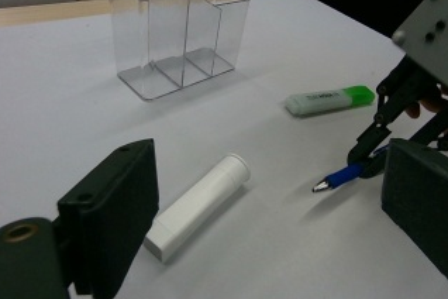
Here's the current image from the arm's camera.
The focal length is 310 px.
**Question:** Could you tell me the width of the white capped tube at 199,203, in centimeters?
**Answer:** 2.3cm.

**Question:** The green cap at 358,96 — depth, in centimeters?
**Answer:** 36.1cm.

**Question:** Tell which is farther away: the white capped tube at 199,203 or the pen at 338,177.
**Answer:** The pen.

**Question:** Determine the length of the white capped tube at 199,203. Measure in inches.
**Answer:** 3.5in.

